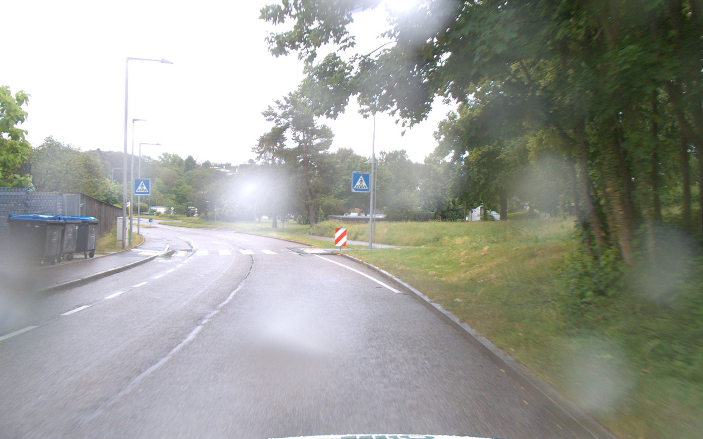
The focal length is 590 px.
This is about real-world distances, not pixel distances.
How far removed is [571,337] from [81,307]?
25.8 feet

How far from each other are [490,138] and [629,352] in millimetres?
3735

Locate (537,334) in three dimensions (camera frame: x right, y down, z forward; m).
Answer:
(2.11, 1.32, 6.92)

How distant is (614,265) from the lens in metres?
8.46

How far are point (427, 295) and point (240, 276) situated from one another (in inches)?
249

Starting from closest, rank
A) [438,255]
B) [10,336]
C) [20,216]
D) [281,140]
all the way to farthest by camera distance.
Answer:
[10,336] → [20,216] → [438,255] → [281,140]

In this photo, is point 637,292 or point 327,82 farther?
point 327,82

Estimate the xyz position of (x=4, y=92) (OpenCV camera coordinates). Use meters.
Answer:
(-12.80, -4.29, 21.45)

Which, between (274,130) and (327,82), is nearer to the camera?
(327,82)

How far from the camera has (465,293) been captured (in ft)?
35.6

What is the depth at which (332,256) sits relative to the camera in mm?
25911

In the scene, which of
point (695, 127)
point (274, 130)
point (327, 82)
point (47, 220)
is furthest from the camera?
point (274, 130)

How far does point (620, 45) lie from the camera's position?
7.21 metres

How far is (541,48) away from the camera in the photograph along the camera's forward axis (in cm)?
738

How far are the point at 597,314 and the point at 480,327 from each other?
62.0 inches

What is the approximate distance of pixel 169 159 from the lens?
100 ft

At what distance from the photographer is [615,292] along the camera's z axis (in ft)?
27.5

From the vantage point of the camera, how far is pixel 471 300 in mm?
9704

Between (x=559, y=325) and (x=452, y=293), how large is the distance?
3.33m

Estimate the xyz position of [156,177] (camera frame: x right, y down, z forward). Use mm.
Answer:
(-10308, -1865, 30376)

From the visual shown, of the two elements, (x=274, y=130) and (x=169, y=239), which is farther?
(x=274, y=130)

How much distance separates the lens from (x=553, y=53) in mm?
7604

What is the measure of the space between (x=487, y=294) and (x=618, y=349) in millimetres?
4474
